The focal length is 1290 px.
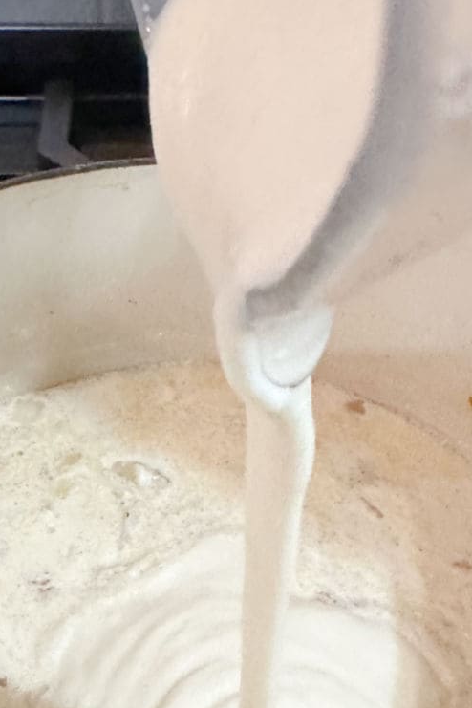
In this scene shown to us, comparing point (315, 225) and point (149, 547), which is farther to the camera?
point (149, 547)

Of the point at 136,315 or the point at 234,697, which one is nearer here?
the point at 234,697

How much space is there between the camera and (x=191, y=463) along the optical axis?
0.71 metres

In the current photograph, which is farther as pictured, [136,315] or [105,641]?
[136,315]

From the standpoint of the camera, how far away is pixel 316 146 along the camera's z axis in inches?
11.9

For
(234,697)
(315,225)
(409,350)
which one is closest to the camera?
(315,225)

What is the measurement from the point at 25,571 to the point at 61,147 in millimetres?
248

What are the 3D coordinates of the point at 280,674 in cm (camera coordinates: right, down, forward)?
(2, 15, 58)

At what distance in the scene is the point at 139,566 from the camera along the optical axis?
66 cm

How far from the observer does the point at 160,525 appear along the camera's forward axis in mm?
680

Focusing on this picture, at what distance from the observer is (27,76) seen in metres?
0.82

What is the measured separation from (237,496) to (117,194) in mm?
172

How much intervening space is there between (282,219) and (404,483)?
406 millimetres

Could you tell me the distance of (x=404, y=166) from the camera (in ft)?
0.88

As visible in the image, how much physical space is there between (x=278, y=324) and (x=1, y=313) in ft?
1.16

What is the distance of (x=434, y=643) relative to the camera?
2.06 ft

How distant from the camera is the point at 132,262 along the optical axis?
0.70 metres

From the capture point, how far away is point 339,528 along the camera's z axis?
0.68 m

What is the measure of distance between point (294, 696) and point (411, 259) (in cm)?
32

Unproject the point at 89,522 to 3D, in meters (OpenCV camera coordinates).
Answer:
(-0.08, 0.09, 0.68)

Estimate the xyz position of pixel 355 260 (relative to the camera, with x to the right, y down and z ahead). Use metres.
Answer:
(0.03, -0.02, 0.31)

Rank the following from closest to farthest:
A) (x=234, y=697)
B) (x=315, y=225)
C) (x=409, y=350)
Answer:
(x=315, y=225), (x=234, y=697), (x=409, y=350)

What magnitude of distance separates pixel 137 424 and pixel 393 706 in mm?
226
